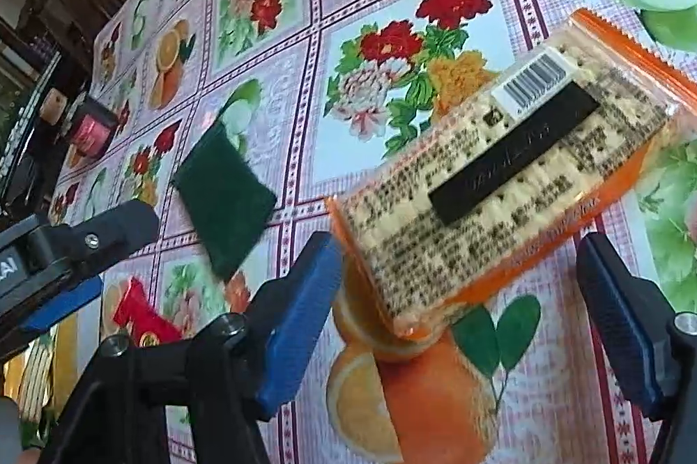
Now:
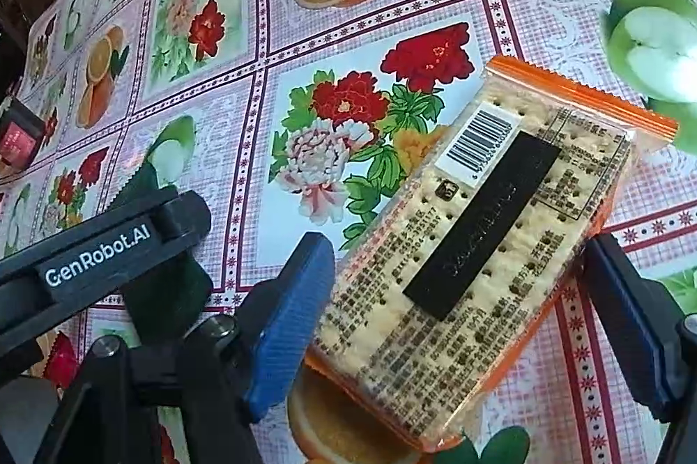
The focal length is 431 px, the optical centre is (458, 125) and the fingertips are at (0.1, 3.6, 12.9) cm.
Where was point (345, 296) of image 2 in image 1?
[383, 186]
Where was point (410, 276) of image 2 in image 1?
[438, 183]
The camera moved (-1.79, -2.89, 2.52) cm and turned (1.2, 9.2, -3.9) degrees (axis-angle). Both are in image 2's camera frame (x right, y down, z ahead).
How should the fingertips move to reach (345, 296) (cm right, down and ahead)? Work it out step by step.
In image 1: (383, 186)
Lens distortion: too large to triangulate
Depth by eye ~ 11.0 cm
Right of the camera ~ -3.2 cm
Down from the camera ~ 4.7 cm
From the fingertips = (right, down, depth) - fingertips = (-3.2, 4.7, 11.0) - (0.1, 3.6, 12.9) = (-3.3, 1.1, -1.9) cm
Would closing now pinch that exact spot? maybe
